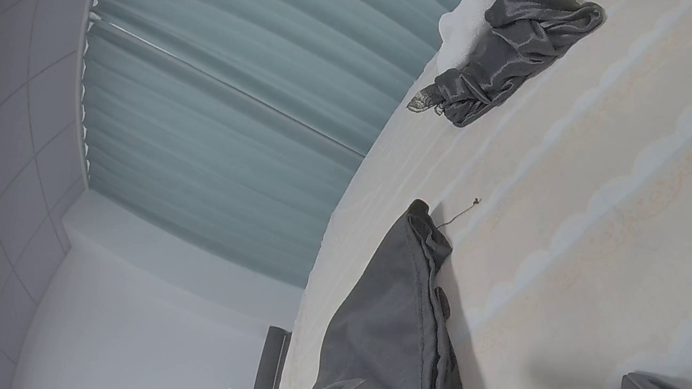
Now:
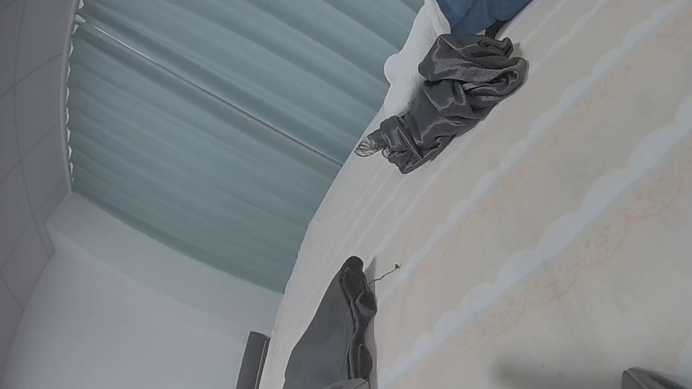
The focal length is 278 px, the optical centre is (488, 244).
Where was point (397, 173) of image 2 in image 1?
[453, 129]
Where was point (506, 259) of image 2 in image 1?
[642, 148]
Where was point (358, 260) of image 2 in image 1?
[423, 204]
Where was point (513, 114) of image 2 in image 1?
[601, 45]
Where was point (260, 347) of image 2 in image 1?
[280, 341]
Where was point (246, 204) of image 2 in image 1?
[267, 197]
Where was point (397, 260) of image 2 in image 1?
[476, 195]
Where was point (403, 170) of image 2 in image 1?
[461, 124]
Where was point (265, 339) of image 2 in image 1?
[285, 333]
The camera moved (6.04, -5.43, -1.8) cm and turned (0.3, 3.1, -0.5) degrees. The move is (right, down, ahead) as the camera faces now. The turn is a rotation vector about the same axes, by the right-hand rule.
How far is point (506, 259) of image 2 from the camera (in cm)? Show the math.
Match in image 1: (642, 148)
Lens distortion: too large to triangulate
Estimated depth: about 14.6 cm
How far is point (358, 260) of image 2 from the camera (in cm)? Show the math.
Match in image 1: (423, 204)
Lens distortion: small
With the camera's turn undone = (423, 204) rotated by (-0.3, -3.1, 0.5) degrees = (407, 204)
Shift in y = 204 - 260 = -56 px
Pixels from centre = 204 - 244 = -40 px
Depth = (focal length * move down - pixels from centre * move ahead) / shift = (278 * (-5.43) - (-40) * (-1.8)) / (-56) = (-1509.54 - 72) / (-56) = -1581.54 / (-56) = 28.2 cm
